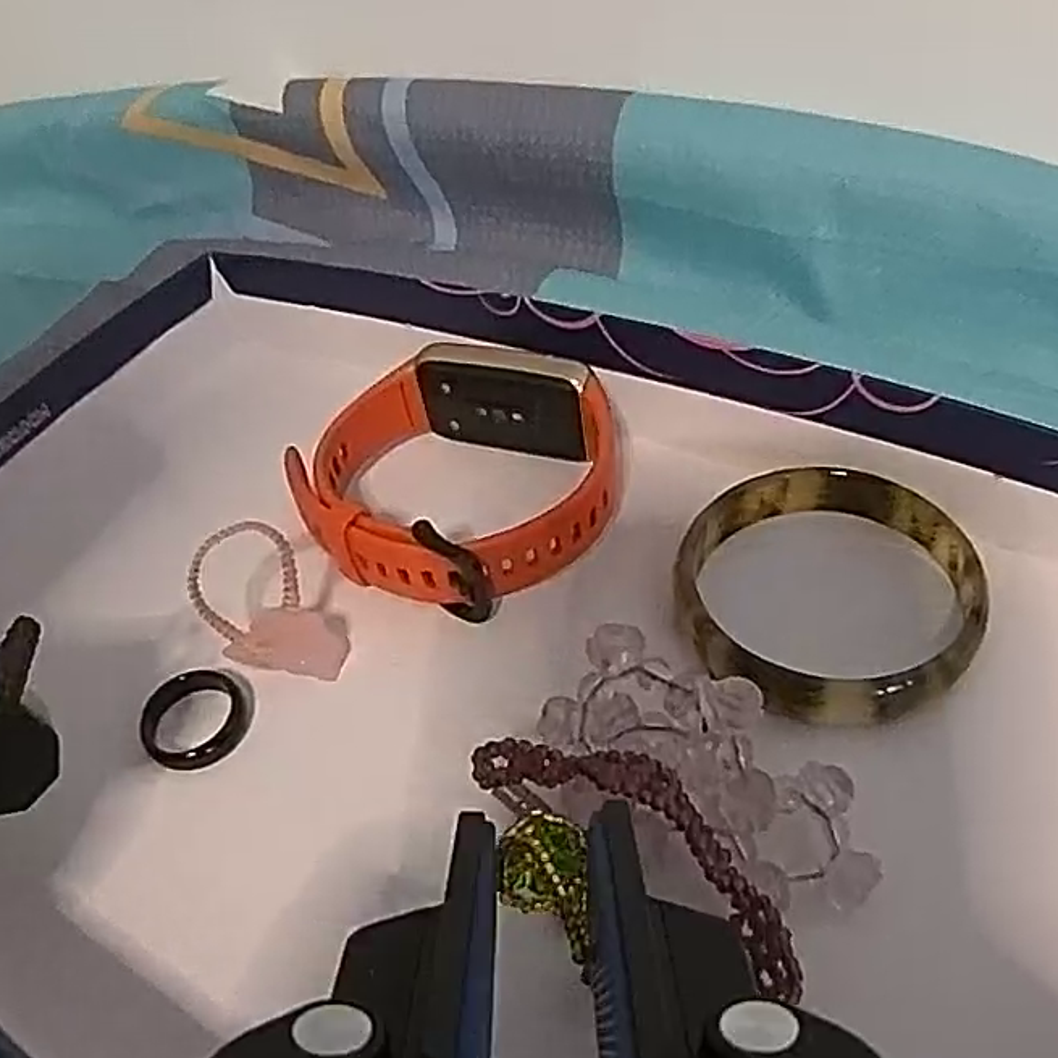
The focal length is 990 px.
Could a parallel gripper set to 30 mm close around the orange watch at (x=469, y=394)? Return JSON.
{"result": false}

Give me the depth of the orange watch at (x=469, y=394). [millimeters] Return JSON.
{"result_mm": 224}

